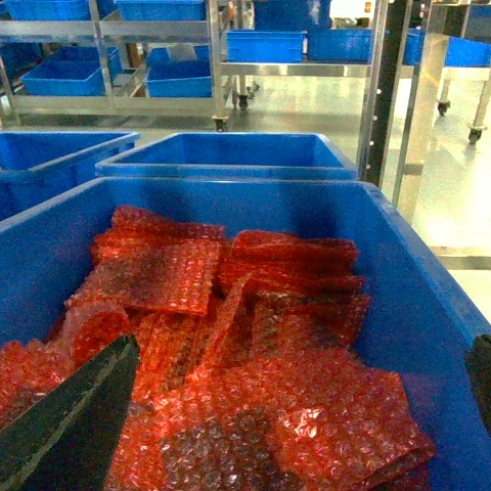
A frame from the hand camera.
Q1. does the gripper need to shift left to line up with the large blue plastic bin near 425,317
Reply YES or NO.
A1. NO

